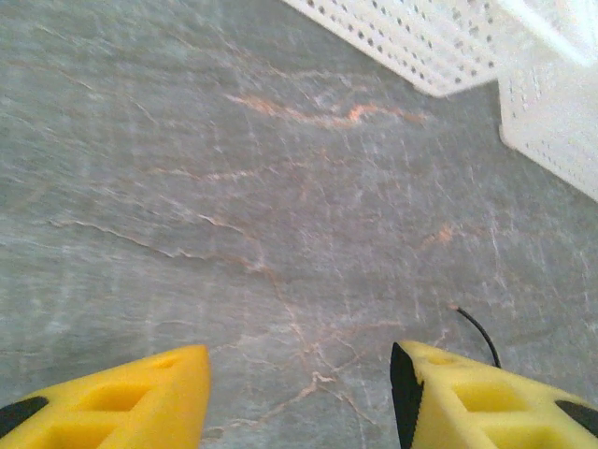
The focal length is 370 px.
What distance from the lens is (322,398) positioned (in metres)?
0.192

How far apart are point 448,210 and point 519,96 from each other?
15.0cm

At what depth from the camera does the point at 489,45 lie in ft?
0.778

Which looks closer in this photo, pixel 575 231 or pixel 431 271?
pixel 431 271

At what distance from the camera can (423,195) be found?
0.279 m

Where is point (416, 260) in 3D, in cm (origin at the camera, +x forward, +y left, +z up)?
(25.5, -8.5, -2.4)

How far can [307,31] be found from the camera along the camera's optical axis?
270 millimetres

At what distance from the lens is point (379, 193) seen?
0.842ft

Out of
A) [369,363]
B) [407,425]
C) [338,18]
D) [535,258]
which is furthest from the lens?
[535,258]

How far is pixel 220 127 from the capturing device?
21.0 cm

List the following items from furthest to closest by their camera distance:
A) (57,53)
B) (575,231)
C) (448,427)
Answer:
(575,231)
(57,53)
(448,427)

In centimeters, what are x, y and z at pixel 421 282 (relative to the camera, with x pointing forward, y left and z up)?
(25.2, -8.7, -3.9)

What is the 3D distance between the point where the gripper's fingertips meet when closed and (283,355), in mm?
101

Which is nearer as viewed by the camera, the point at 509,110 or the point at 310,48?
the point at 310,48

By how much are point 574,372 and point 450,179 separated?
0.195 metres

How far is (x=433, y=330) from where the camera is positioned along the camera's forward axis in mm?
244

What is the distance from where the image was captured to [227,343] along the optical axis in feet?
0.579

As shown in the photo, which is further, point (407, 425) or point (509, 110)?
point (509, 110)

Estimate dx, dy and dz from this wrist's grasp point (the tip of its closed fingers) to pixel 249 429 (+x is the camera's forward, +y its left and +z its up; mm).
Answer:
(76, 22, -60)

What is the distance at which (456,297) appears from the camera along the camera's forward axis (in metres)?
0.264

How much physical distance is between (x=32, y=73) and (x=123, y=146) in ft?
0.166

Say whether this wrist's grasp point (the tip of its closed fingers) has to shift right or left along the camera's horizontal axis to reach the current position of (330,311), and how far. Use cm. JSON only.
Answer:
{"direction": "right", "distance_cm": 1.9}

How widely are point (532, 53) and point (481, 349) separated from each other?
0.202m

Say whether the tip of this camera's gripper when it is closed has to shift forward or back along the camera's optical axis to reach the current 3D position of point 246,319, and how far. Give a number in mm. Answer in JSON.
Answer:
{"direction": "forward", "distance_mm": 91}

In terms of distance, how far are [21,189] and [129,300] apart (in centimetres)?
6.5

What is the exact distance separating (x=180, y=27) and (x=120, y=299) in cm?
16.1

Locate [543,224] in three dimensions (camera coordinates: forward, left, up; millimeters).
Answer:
(355, -242, 0)
